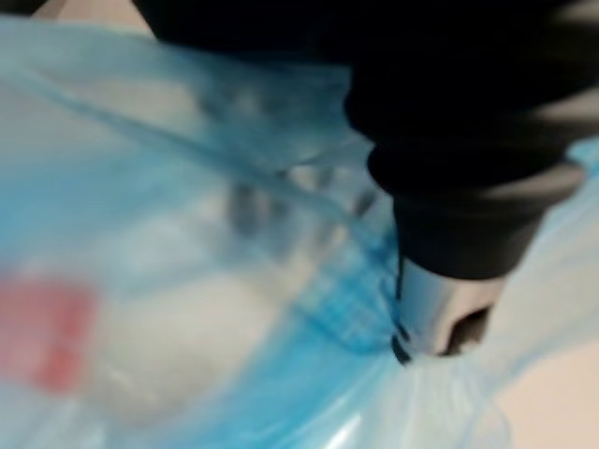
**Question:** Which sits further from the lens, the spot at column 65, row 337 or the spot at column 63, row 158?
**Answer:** It would be the spot at column 63, row 158.

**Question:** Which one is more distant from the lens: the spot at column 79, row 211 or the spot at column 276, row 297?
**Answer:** The spot at column 79, row 211, I'd say.

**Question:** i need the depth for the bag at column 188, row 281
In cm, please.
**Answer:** Roughly 14.6 centimetres from the viewpoint.

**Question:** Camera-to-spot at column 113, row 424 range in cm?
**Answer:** Somewhere near 14.1 centimetres.

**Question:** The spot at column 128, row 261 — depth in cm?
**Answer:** About 15.9 centimetres.

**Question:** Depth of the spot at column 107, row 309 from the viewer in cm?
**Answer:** Maybe 15.0 centimetres.

